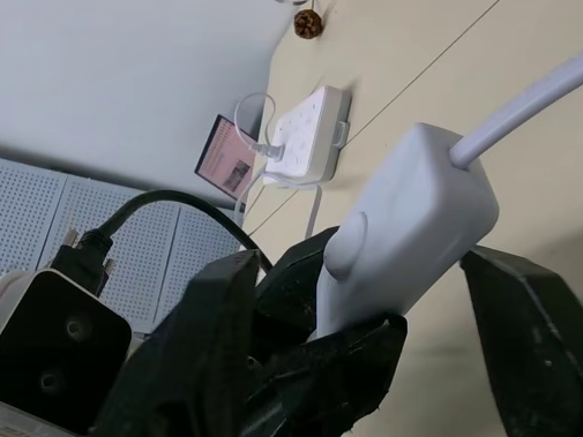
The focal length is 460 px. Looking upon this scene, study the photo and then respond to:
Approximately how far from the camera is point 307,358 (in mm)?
96

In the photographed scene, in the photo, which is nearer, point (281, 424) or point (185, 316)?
point (185, 316)

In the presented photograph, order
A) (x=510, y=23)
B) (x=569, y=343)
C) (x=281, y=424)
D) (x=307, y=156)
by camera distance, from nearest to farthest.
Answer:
(x=569, y=343) → (x=281, y=424) → (x=510, y=23) → (x=307, y=156)

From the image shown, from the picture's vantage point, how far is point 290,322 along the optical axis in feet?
0.46

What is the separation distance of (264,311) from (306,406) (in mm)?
48

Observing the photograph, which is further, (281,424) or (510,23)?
(510,23)

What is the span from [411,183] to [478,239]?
16 millimetres

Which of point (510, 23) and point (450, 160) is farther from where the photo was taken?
point (510, 23)

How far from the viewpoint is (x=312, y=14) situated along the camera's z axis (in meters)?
0.57

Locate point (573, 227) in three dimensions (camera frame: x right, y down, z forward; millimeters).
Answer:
(101, 3, 158)

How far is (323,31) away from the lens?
0.56 m

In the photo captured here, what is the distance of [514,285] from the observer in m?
0.07

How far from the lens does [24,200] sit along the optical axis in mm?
1180

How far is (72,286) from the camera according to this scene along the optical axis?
0.499ft

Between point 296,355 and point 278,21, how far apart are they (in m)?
0.75

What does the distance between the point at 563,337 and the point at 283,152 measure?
1.450 feet

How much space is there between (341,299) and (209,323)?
37 mm

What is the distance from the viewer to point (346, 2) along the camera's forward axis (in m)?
0.50

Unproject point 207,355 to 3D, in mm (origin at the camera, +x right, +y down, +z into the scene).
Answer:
(-12, 19, 65)

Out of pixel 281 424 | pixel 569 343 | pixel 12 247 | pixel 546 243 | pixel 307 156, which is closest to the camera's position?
pixel 569 343

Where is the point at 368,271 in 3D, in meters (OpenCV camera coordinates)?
(0.015, 0.010, 0.088)

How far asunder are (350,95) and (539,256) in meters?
0.29

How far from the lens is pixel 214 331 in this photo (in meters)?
0.07
